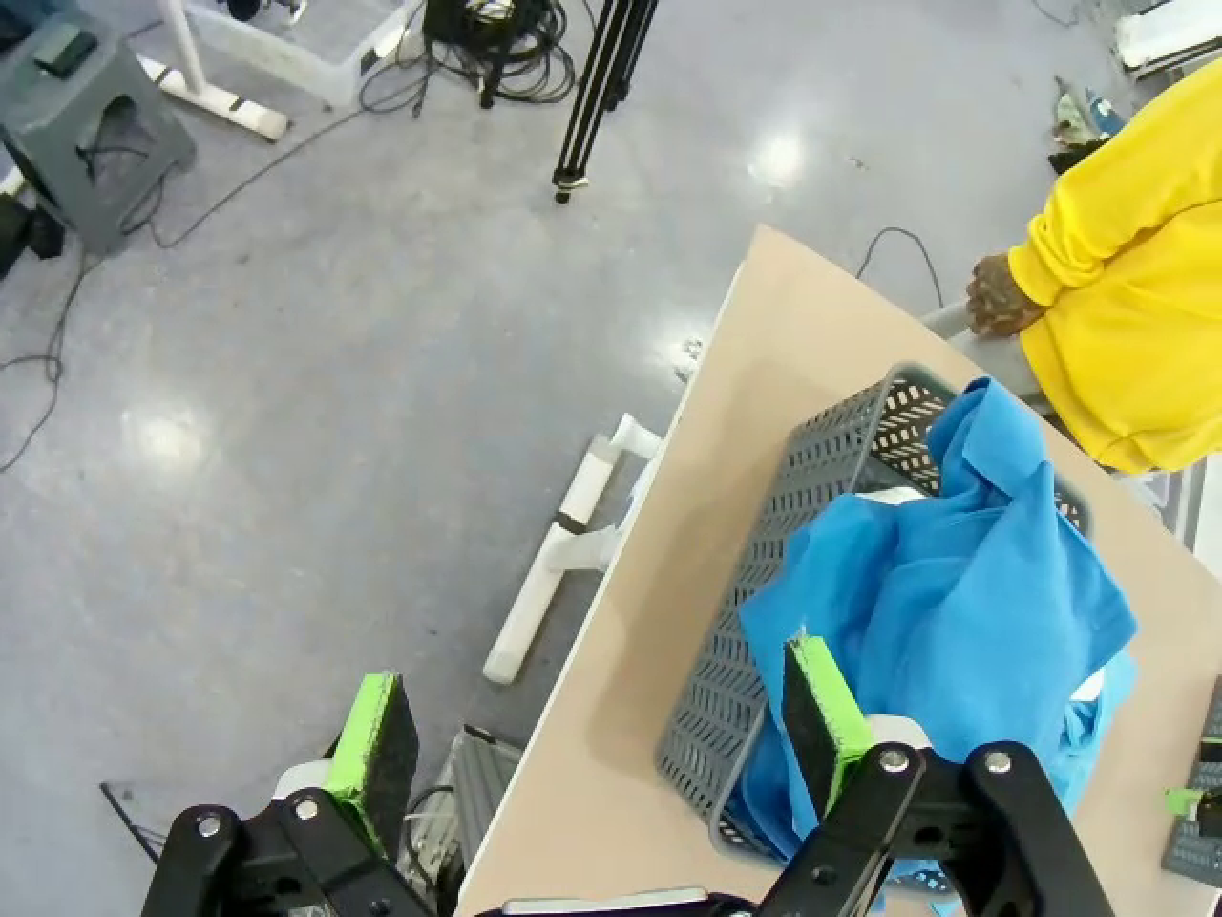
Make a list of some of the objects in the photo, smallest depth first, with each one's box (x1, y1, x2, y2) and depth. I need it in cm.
blue cloth: [737, 380, 1136, 860]; 25.6 cm
gray plastic basket: [657, 365, 1088, 860]; 37.5 cm

